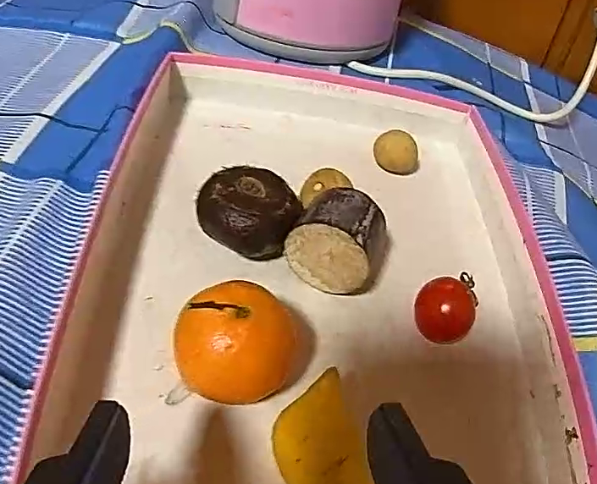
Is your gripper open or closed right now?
My gripper is open, with its two fingers apart.

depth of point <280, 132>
285 mm

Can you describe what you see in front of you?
A shallow tray holding several fruits and vegetables, including a tomato and a citrus fruit, sits on a patterned cloth, with a corded object behind it and my gripper's fingers at the bottom of the view.

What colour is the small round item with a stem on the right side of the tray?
Bright red

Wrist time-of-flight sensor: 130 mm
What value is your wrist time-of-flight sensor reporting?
My wrist time-of-flight sensor is reporting 130 mm.

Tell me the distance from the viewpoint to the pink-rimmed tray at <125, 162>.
212 mm

